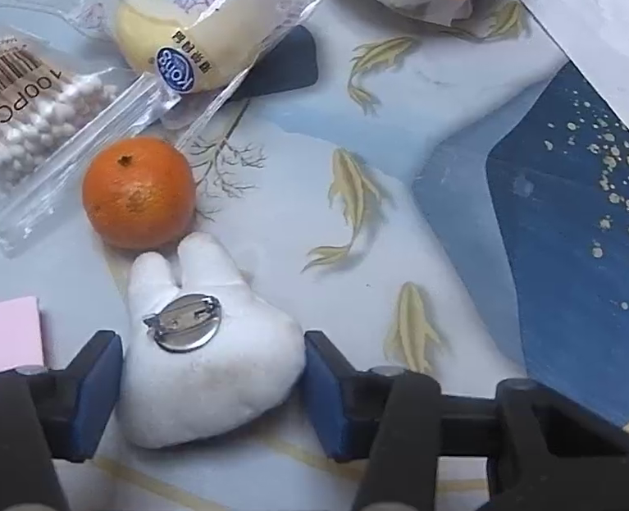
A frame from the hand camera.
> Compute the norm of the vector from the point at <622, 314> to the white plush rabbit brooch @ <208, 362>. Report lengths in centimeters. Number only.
14.2
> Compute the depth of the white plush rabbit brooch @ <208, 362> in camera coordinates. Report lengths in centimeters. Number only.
13.4
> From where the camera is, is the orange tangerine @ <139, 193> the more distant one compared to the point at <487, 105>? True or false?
False
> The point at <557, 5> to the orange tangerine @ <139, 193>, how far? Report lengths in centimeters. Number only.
22.4
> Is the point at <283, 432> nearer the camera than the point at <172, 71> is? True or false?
True
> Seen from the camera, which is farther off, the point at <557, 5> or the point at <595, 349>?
point at <557, 5>
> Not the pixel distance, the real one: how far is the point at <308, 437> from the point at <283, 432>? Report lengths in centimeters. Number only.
0.7
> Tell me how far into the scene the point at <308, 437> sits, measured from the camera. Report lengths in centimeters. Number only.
16.8
